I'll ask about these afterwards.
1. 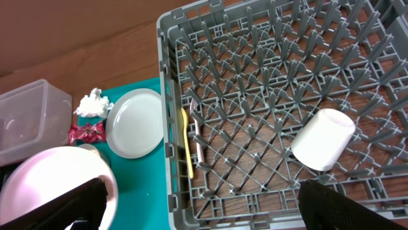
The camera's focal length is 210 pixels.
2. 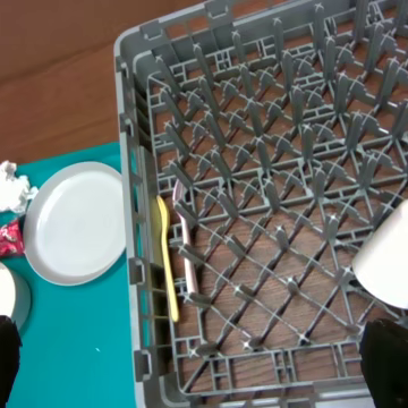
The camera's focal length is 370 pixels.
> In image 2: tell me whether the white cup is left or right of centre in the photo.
right
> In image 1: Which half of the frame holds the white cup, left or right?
right
